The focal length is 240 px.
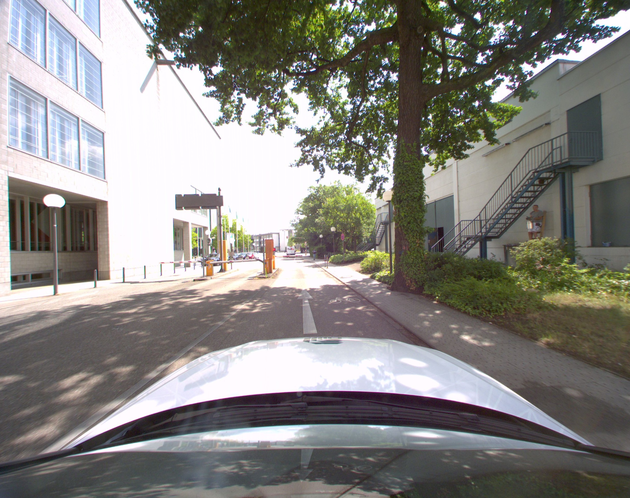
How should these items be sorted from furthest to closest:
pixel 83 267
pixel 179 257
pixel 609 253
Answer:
pixel 179 257 → pixel 83 267 → pixel 609 253

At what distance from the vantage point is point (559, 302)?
15.8 ft

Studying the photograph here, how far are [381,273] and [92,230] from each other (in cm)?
2357

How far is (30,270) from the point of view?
1241 centimetres

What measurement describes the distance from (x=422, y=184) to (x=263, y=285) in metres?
7.11

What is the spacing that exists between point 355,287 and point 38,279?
683 inches

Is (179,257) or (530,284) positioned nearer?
(530,284)

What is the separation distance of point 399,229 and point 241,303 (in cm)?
519

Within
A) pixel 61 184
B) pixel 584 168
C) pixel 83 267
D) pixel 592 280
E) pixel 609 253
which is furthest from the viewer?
pixel 83 267

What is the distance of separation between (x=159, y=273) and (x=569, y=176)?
23.5m

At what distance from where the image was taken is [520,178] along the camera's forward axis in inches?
449

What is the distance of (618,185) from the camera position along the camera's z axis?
7.90 metres

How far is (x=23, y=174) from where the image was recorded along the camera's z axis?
10018 mm

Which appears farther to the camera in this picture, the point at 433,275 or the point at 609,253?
the point at 609,253

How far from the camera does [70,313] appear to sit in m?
6.06

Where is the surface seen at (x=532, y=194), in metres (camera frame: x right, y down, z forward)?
(9.73, -2.41, 10.78)

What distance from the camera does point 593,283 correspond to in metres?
5.68

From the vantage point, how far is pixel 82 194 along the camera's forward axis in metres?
12.9

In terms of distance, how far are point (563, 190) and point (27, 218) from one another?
81.3 feet

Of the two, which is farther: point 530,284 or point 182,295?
point 182,295

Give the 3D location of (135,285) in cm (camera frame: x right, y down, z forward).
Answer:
(-895, 182, 1146)

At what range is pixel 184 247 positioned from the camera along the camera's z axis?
30259mm

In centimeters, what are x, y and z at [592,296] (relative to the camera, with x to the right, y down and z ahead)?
(604, 106, 522)
